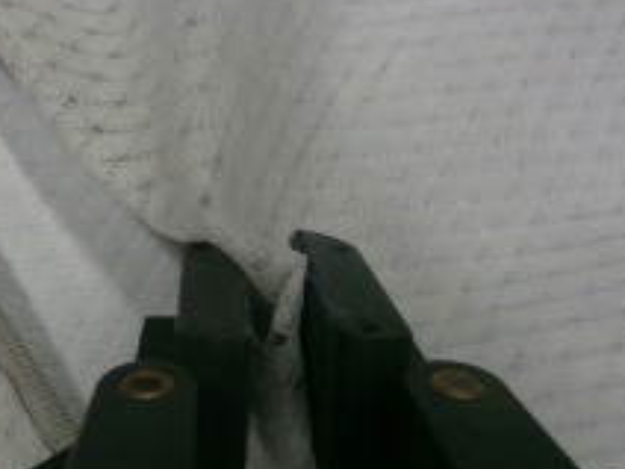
the spot at pixel x=272, y=116 depth (from camera) (m): 0.11
the spot at pixel x=470, y=13 depth (from camera) (m): 0.14
the spot at pixel x=543, y=352 depth (from camera) (m): 0.12
